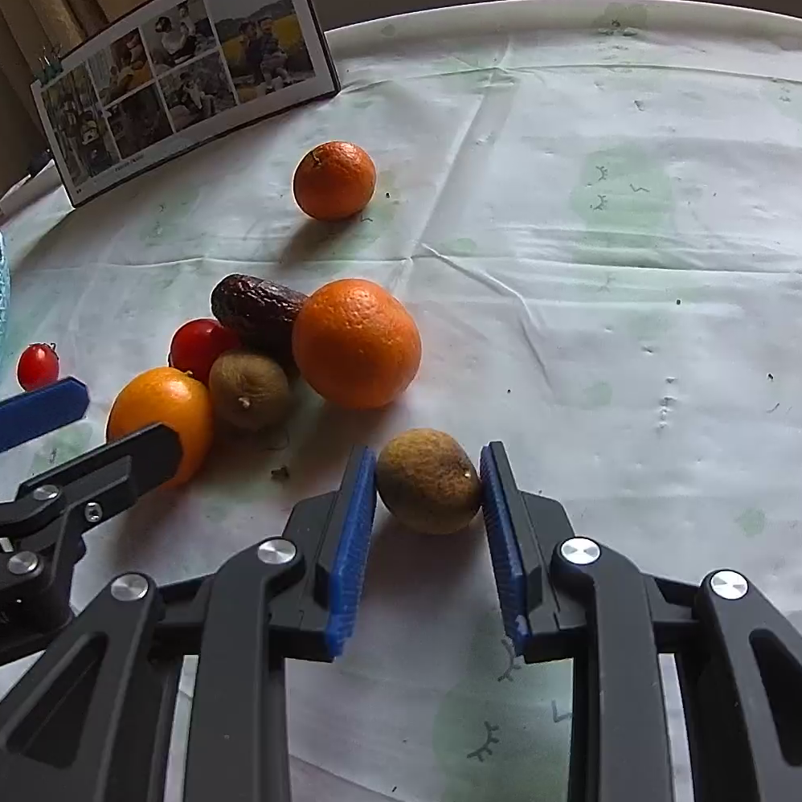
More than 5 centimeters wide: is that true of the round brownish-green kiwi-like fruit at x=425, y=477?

no

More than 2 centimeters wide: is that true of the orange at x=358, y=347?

yes

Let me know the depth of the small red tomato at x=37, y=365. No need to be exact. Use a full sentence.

The depth at the small red tomato at x=37, y=365 is 20 centimeters.

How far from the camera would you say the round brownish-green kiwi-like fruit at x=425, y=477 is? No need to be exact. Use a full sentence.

The round brownish-green kiwi-like fruit at x=425, y=477 has a depth from the camera of 11 centimeters.

